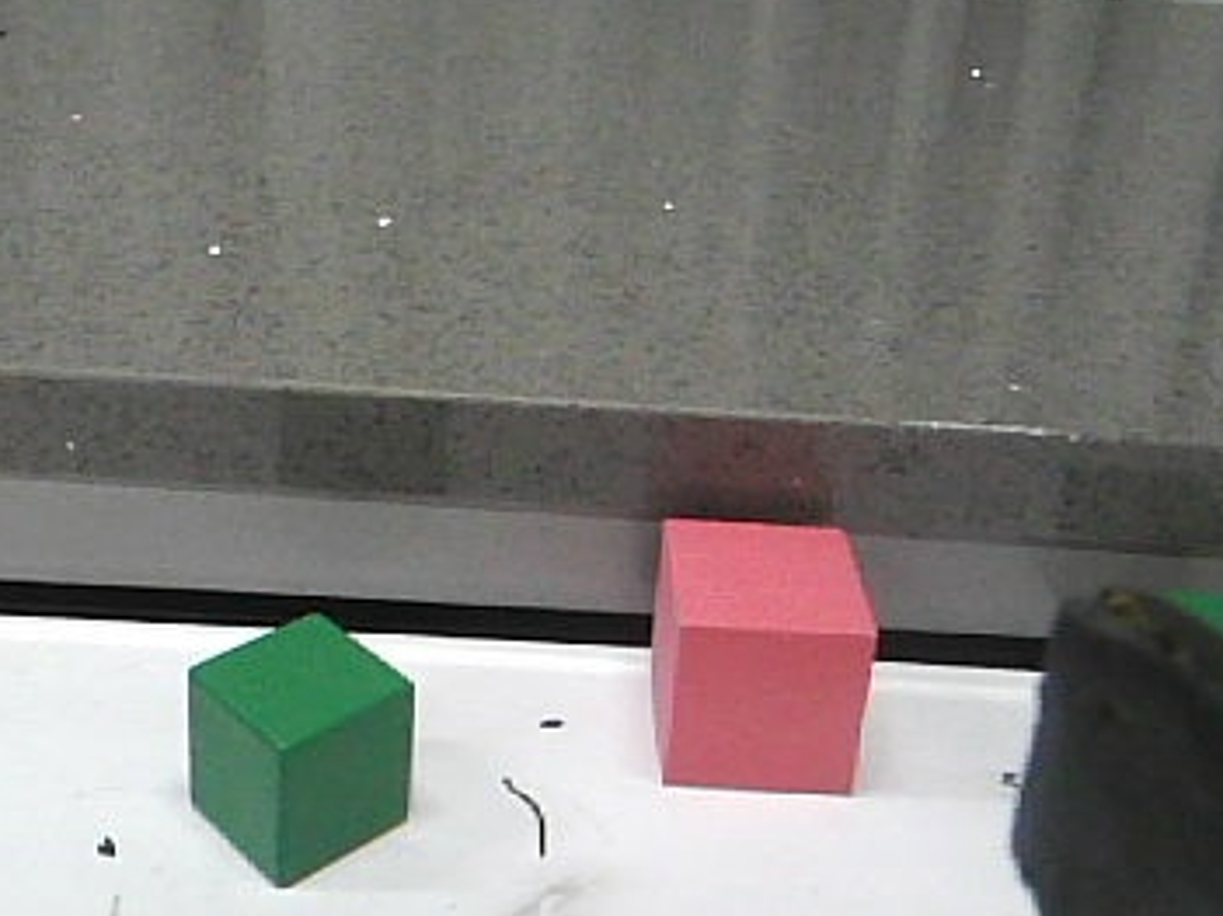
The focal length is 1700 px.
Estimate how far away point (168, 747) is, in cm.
53.8
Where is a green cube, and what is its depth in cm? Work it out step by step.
Position in the image: (301, 722)
Opposite edges: (193, 799), (411, 690)
Size in the image = √((411 − 193)² + (799 − 690)²) = 244 px
Physical size ≈ 7.4 cm
Depth = focal length × physical size / size in the image = 1700 × 7.4 / 244 = 51.6 cm
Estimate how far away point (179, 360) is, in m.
0.57
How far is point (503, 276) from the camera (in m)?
0.66
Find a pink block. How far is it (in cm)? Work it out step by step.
Position in the image: (768, 635)
Opposite edges: (754, 788), (772, 528)
Size in the image = √((772 − 754)² + (788 − 528)²) = 261 px
Physical size ≈ 8.1 cm
Depth = focal length × physical size / size in the image = 1700 × 8.1 / 261 = 52.8 cm
